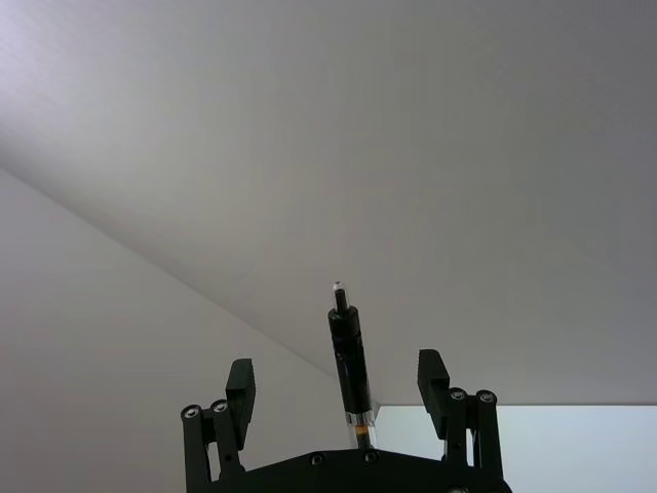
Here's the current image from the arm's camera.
Q: Give me the range from the camera to the spot at (42, 19).
A: The depth is 354 millimeters.
Q: Please identify which of the spot at (407, 256) and the spot at (74, 328) is nearest the camera.
A: Looks like the spot at (407, 256).
Q: Which is closer to where the photo was taken from, the spot at (541, 158) or the spot at (209, 318)?
A: The spot at (541, 158) is nearer.
Q: please estimate depth for the spot at (170, 52)
A: Approximately 313 millimeters.
Q: distance from camera to the spot at (215, 150)?
A: That's 400 millimeters.
Q: Tell me how far it is between the spot at (42, 19) and the spot at (170, 52).
A: 144 millimeters
